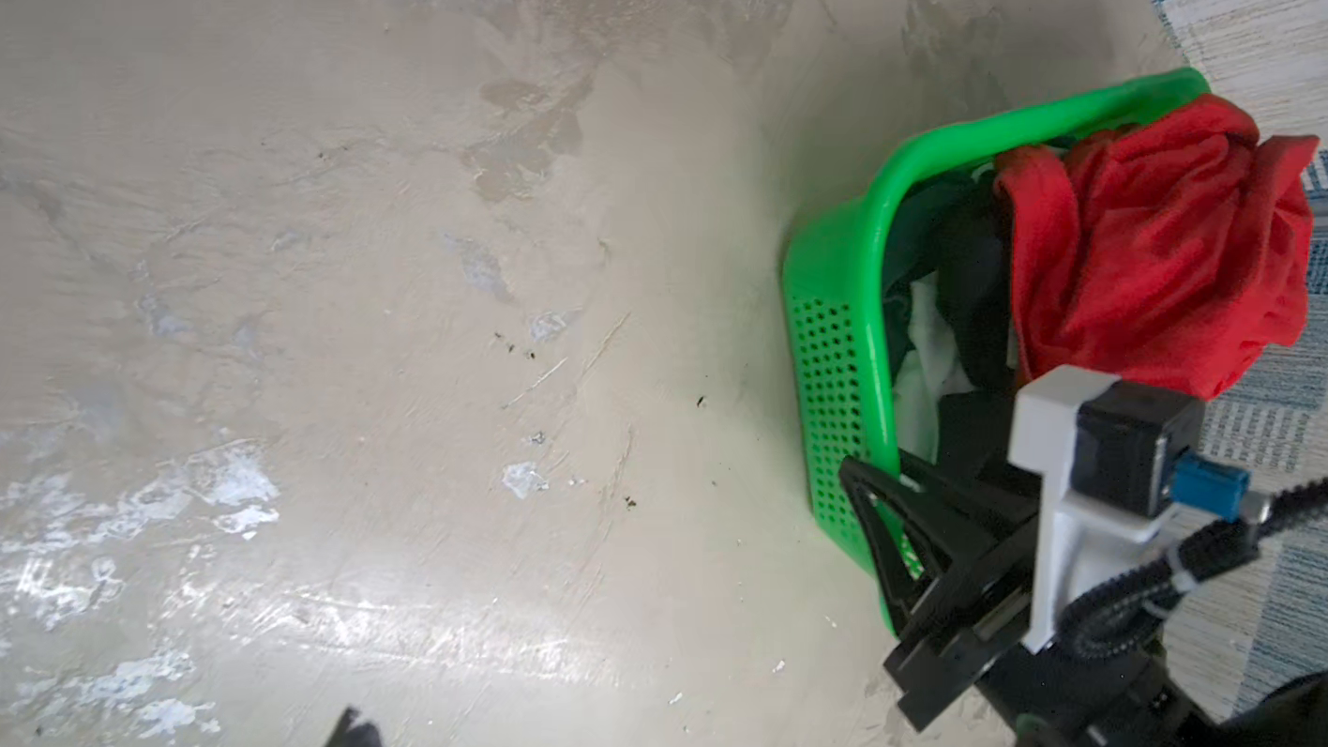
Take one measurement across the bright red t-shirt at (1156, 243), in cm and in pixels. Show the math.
True size: about 16.5 cm
Edge pixels: (1011, 234), (1309, 254)
Apparent size = sqrt((1309 - 1011)^2 + (254 - 234)^2) = 299 px
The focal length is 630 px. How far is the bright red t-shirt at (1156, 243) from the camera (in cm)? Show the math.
Distance from the camera = focal length * true size / apparent size = 630 * 16.5 / 299 = 34.8 cm
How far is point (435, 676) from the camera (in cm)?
29.7
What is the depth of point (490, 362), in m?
0.289
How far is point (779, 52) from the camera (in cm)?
34.9
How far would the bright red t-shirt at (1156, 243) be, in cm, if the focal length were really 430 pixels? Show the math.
Distance from the camera = focal length * true size / apparent size = 430 * 16.5 / 299 = 23.7 cm
